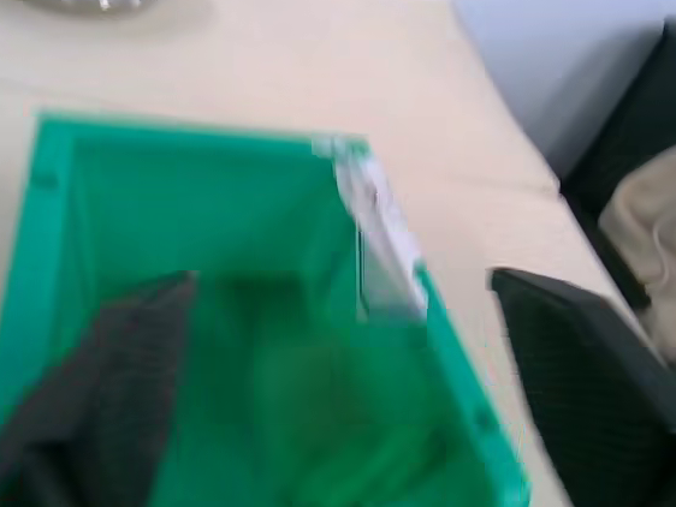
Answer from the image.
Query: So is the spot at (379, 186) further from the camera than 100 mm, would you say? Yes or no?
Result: Yes.
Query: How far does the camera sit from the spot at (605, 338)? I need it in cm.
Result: 6.7 cm.
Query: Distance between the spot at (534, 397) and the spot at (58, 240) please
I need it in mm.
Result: 128 mm.
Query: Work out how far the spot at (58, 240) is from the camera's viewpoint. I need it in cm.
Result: 13.3 cm.
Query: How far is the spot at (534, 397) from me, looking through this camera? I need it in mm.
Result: 86 mm.
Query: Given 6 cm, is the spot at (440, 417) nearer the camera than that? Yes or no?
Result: No.
